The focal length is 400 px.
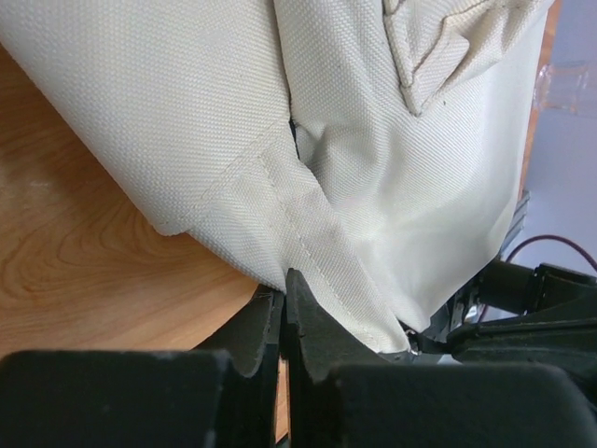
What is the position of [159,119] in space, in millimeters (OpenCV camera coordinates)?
(-32, -24, 92)

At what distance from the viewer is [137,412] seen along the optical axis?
0.03 m

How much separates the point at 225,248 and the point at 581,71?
68.3cm

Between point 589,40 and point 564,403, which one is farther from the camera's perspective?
point 589,40

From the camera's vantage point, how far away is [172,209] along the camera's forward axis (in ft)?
0.34

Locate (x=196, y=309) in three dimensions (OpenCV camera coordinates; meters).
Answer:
(-0.044, 0.037, 0.171)

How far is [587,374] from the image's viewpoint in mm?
206

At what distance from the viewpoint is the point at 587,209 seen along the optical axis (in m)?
0.72

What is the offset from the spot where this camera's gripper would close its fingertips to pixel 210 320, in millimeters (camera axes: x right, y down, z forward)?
(-34, 24, 31)

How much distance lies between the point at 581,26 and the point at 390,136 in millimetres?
716

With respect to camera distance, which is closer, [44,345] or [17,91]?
[17,91]

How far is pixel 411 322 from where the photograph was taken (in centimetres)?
20.7

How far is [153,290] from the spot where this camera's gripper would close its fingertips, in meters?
0.05

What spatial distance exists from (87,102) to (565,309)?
233 mm

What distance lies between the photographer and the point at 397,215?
17.0cm

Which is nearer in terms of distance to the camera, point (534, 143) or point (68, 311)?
point (68, 311)

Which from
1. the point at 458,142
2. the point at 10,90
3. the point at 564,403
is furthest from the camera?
the point at 458,142

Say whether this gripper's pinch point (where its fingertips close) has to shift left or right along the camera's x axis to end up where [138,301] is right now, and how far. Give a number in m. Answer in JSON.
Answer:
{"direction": "left", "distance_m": 0.054}

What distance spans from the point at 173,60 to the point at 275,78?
33 millimetres

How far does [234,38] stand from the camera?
10.2 centimetres

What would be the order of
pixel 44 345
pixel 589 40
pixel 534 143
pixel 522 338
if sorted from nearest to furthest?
pixel 44 345 < pixel 522 338 < pixel 589 40 < pixel 534 143

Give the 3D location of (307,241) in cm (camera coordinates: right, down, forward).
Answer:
(0.3, 0.6, 14.0)

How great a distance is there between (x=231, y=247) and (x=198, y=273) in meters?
0.05

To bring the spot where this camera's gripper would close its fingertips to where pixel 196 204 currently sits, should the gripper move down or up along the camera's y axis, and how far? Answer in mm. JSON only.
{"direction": "up", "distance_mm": 24}

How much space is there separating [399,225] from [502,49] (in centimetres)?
7.7

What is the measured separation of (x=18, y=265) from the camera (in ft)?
0.37

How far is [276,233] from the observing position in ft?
0.43
